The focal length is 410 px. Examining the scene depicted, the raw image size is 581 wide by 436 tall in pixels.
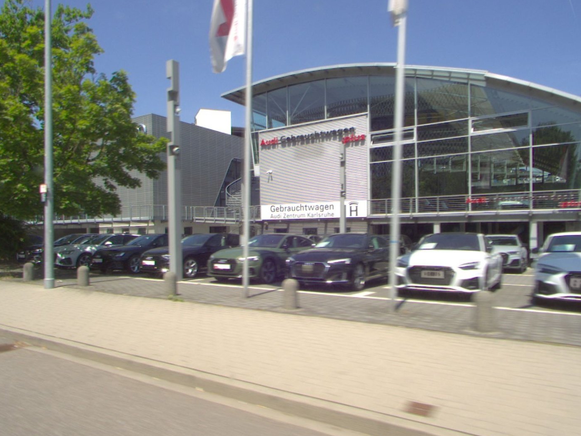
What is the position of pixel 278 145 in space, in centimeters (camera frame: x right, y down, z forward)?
(-89, -508, 3016)

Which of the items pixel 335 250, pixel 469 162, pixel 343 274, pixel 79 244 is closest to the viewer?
pixel 343 274

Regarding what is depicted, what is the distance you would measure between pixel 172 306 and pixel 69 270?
27.6ft

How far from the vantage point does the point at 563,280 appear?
6.88 m

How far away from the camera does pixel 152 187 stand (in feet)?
124

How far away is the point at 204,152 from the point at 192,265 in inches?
1253

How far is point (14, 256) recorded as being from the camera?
19.7m

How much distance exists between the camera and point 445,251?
8726mm

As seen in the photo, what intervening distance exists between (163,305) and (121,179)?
24.0ft

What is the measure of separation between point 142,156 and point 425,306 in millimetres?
12235

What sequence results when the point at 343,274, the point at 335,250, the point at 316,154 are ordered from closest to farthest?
the point at 343,274 < the point at 335,250 < the point at 316,154

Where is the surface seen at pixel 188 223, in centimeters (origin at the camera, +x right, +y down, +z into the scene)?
(-1028, 56, 4128)

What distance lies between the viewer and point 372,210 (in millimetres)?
27355

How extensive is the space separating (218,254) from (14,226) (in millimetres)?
14285

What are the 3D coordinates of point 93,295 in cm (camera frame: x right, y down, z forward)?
(-418, 158, 870)

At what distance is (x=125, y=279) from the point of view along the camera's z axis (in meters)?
11.8

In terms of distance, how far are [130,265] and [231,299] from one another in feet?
24.3

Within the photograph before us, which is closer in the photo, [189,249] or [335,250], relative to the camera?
[335,250]

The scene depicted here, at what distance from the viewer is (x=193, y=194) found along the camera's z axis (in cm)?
4168

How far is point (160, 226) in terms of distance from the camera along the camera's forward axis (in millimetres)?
38375

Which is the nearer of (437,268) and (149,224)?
(437,268)

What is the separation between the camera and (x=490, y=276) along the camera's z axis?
844 centimetres

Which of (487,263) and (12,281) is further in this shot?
(12,281)
